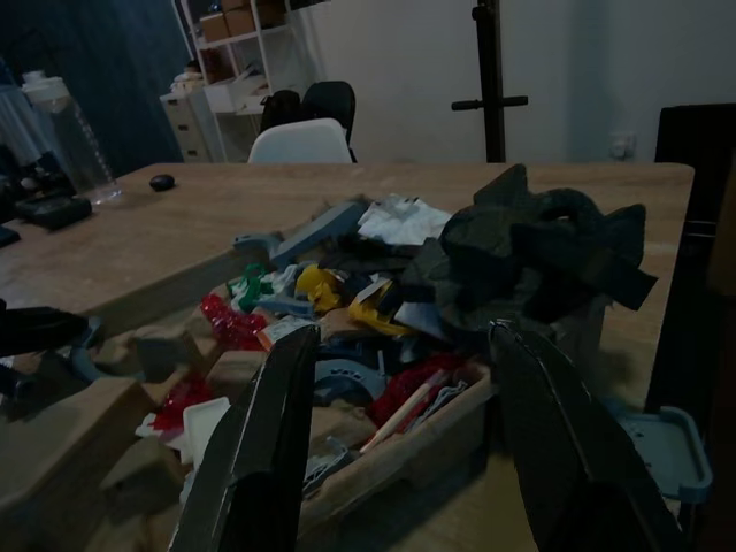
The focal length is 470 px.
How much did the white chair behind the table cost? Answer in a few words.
Can't tell from the photo.
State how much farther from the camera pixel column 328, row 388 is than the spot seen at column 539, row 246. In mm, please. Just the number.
46
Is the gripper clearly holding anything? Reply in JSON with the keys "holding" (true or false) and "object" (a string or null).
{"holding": false, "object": null}
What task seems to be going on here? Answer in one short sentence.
The gripper seems to be picking or sorting items from a box of mixed odds and ends.
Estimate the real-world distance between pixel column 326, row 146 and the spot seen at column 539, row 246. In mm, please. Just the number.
907
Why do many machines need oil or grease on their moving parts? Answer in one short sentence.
Lubrication reduces friction and wear between parts that rub together.
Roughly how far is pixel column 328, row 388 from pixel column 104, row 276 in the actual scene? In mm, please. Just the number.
474
